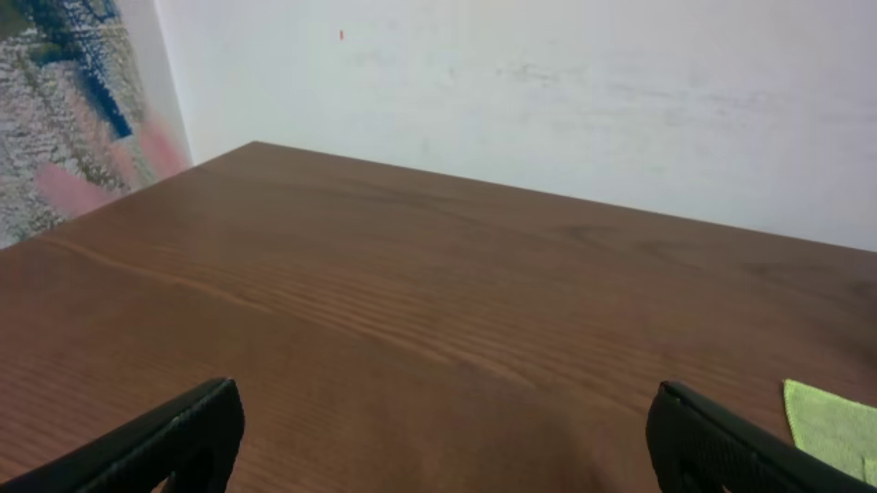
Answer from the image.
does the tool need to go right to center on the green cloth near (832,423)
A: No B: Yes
B
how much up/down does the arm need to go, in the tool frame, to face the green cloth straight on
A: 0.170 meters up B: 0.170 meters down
B
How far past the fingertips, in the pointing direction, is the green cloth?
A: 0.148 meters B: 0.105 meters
A
